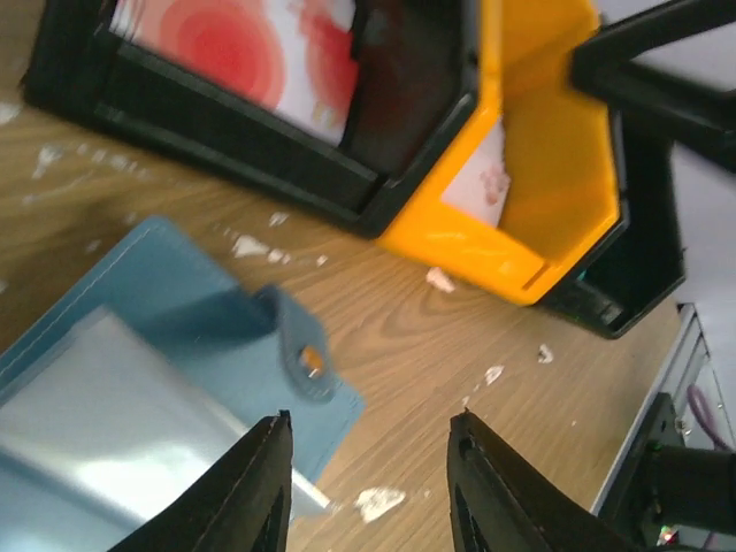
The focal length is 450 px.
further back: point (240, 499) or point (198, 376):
point (198, 376)
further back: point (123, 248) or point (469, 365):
point (469, 365)
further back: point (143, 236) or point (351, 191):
point (351, 191)
